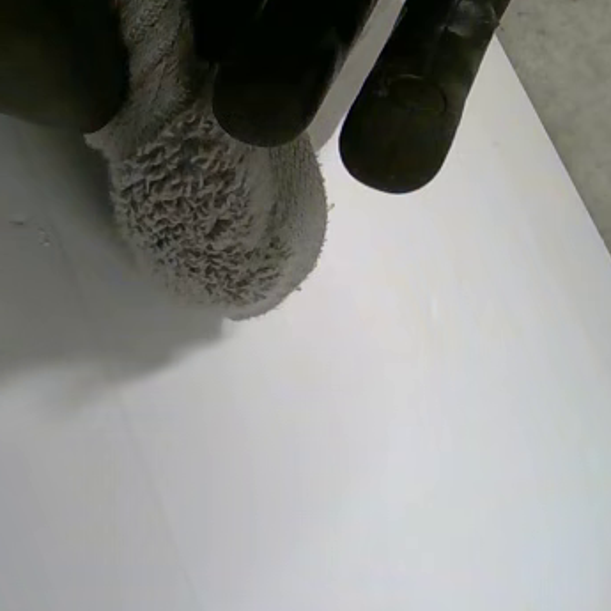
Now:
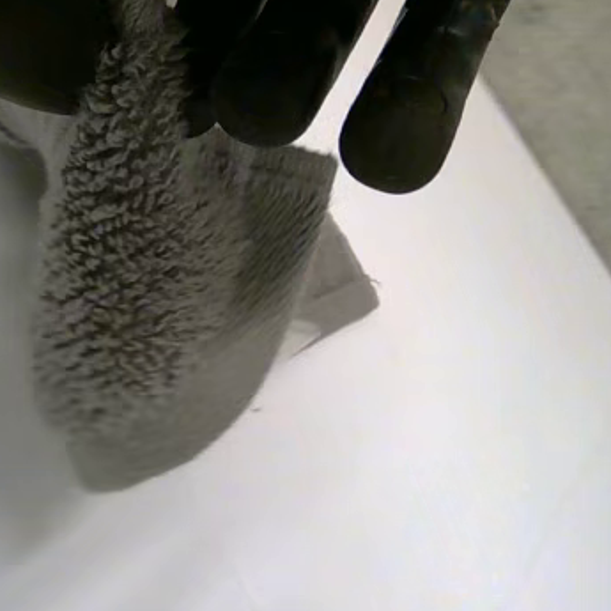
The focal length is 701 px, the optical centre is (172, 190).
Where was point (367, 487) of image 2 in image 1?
[403, 522]
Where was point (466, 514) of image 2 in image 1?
[516, 571]
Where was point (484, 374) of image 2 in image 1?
[527, 386]
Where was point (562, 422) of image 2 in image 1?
[603, 459]
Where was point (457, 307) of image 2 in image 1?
[496, 298]
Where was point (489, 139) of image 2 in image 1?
[513, 130]
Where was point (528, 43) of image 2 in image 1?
[568, 22]
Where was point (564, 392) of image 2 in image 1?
[602, 422]
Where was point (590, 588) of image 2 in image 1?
out of view
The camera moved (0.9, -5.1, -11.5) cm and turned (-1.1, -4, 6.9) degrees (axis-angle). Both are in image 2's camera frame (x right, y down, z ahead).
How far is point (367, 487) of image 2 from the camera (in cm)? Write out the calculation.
Same point in image 1: (403, 522)
Lens distortion: small
With the camera's turn undone = (403, 522) rotated by (1.1, 4, -6.9) degrees = (495, 481)
Disparity in x = 495 − 367 = 128 px
Pixels from centre = 495 − 172 = 323 px
Depth = (focal length × move right − pixels from centre × move ahead) / disparity = (701 × 0.9 − 323 × (-11.5)) / 128 = (630.9 − (-3714.5)) / 128 = 4345.4 / 128 = 33.9 cm
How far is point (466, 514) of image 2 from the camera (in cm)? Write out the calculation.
Same point in image 1: (516, 571)
Lens distortion: small
With the camera's turn undone = (516, 571) rotated by (1.1, 4, -6.9) degrees = (620, 520)
Disparity in x = 620 − 466 = 154 px
Pixels from centre = 620 − 172 = 448 px
Depth = (focal length × move right − pixels from centre × move ahead) / disparity = (701 × 0.9 − 448 × (-11.5)) / 154 = (630.9 − (-5152)) / 154 = 5782.9 / 154 = 37.6 cm
